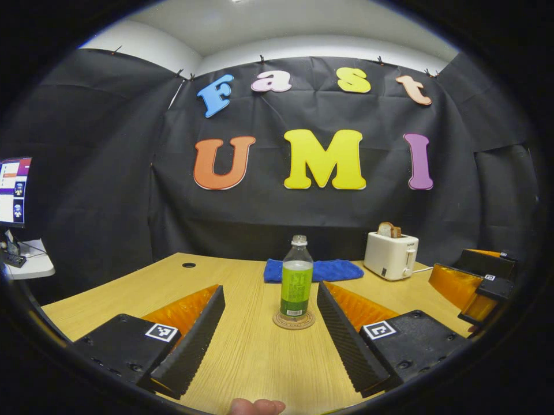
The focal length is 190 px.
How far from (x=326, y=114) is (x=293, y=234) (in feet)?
2.07

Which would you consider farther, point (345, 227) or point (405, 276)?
point (345, 227)

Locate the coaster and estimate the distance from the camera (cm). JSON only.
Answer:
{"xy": [294, 320], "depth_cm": 30.9}

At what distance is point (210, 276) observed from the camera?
52.0 cm

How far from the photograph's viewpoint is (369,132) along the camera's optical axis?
0.72 meters

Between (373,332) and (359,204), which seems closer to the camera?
(373,332)

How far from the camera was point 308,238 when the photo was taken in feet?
2.34

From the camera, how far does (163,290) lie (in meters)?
0.38

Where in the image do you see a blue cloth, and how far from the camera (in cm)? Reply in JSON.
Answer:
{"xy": [329, 270], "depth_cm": 55.6}

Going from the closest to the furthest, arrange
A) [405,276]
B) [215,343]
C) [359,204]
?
[215,343], [405,276], [359,204]

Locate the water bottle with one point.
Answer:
(296,283)

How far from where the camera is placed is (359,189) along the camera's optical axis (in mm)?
709

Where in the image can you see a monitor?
(10, 191)

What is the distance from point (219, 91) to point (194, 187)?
68.5cm

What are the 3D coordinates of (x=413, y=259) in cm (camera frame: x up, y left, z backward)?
(-18.3, -44.1, -45.1)

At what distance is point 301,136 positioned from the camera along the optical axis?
2.415 ft

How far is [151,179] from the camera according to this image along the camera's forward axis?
29.57 inches

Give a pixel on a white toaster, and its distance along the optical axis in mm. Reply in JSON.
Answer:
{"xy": [390, 255], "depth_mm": 484}

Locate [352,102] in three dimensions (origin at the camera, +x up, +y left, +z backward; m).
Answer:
(0.603, -0.385, -0.732)

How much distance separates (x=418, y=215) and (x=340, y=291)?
826 millimetres

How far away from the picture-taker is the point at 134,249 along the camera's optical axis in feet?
2.13

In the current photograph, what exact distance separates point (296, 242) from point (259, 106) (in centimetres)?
80.7
